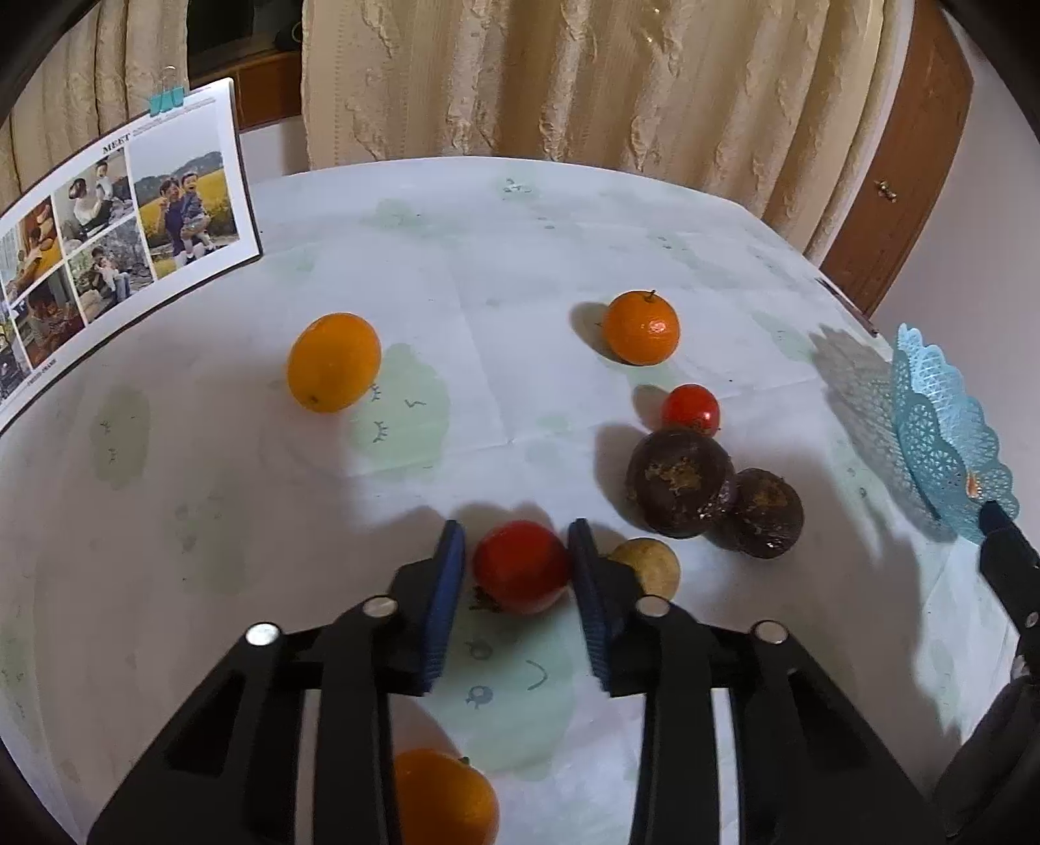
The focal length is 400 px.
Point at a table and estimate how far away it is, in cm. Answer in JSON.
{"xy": [520, 260], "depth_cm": 23.8}
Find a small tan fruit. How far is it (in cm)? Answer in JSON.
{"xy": [647, 566], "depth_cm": 10.9}
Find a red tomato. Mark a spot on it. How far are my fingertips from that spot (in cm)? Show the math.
Where the fingertips would meet: at (514, 532), depth ~ 13.1 cm
Red tomato: at (520, 566), depth ~ 10.5 cm
Ahead = object depth - fingertip depth = 10.5 - 13.1 = -2.6 cm
Right of the fingertips ~ 0.2 cm
Down from the fingertips ~ 0.3 cm
Distance = sqrt(ahead**2 + right**2 + down**2) = sqrt((-2.6)**2 + 0.2**2 + 0.3**2) = 2.6 cm
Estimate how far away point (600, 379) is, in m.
0.184
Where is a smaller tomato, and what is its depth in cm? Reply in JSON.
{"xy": [691, 410], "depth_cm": 15.5}
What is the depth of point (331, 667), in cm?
5.7
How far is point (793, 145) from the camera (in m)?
0.555
